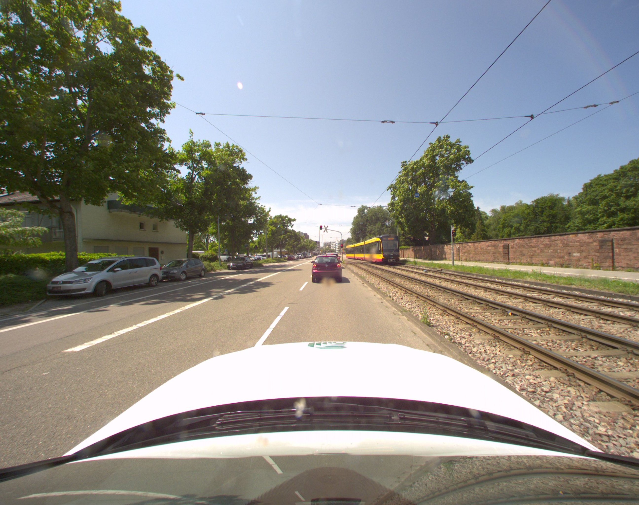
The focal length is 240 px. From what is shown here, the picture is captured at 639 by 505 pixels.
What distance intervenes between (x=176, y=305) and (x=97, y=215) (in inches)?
860

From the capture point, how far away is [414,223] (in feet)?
106

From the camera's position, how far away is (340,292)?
9.36 m

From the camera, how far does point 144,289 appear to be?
1269cm

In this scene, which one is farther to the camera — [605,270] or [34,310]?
[605,270]

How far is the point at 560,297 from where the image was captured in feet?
25.3

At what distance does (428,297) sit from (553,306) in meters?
3.21

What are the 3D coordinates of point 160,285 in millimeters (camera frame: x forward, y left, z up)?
(14106, 9656, -1995)

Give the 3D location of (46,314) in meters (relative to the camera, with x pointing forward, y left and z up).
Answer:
(7.27, 8.43, -1.89)

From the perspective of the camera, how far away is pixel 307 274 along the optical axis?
1744cm

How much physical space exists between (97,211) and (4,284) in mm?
15527

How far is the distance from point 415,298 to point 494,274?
7.41 metres

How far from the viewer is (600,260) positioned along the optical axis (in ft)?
41.3

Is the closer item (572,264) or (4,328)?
(4,328)

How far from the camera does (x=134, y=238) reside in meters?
25.0

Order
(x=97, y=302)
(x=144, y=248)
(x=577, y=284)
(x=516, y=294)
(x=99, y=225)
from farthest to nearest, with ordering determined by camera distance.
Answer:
1. (x=144, y=248)
2. (x=99, y=225)
3. (x=97, y=302)
4. (x=577, y=284)
5. (x=516, y=294)

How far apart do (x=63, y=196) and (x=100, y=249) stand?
12.5m

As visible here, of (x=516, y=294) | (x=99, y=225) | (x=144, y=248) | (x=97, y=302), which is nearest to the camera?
(x=516, y=294)

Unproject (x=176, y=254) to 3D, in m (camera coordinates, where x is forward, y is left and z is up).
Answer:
(30.43, 18.83, -0.40)

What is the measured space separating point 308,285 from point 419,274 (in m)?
8.66

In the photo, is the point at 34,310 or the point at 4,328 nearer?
the point at 4,328

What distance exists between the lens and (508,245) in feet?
62.5

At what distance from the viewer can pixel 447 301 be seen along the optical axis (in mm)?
7454
